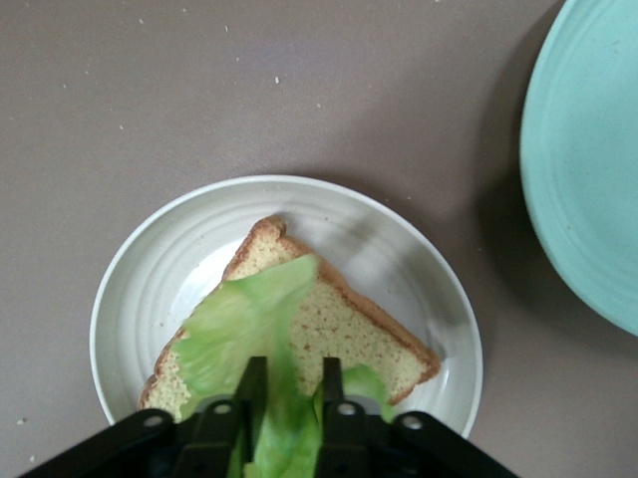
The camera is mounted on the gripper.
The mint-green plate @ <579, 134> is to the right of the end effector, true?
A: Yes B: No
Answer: A
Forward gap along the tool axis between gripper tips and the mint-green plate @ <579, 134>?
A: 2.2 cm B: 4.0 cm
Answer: A
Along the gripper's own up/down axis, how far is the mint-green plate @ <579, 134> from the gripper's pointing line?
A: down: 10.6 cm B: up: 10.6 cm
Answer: B
